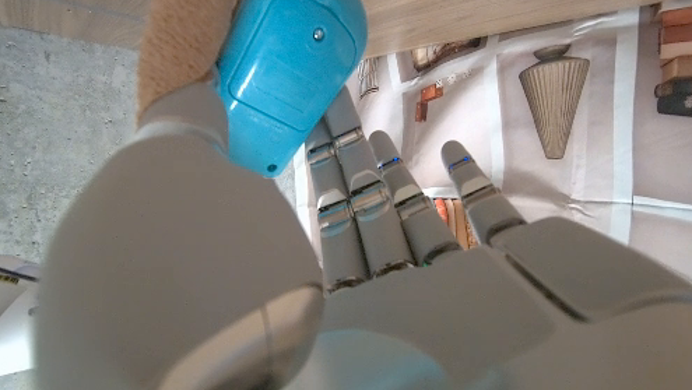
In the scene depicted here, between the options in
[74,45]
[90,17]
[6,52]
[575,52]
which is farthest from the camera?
[74,45]

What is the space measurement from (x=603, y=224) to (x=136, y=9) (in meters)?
0.66

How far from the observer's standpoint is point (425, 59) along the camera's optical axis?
550mm

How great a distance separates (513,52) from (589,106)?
11.6 centimetres

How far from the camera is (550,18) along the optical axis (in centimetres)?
38.4

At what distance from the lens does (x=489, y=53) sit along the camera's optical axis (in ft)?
1.49

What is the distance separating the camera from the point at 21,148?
541mm

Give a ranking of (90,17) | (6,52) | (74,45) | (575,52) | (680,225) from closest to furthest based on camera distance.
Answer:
1. (680,225)
2. (575,52)
3. (90,17)
4. (6,52)
5. (74,45)

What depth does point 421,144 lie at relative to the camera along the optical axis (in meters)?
0.56

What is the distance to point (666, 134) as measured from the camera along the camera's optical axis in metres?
0.34

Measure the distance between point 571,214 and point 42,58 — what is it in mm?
875

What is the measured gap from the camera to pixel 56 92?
0.56 m

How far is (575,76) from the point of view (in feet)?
1.27

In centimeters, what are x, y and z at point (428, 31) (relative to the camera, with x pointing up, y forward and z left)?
(22.0, 45.2, -12.0)

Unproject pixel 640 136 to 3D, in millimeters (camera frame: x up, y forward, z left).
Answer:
(61, 350, -332)

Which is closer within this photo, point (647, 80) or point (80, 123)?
point (647, 80)

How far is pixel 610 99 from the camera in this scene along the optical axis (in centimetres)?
36.6

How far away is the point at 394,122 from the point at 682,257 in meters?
0.43

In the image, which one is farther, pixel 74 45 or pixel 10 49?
pixel 74 45

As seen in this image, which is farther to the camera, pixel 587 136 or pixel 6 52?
pixel 6 52

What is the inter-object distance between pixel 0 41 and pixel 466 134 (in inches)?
30.48

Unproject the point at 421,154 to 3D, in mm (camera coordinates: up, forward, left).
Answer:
(67, 557, -135)

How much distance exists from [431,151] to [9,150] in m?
0.73
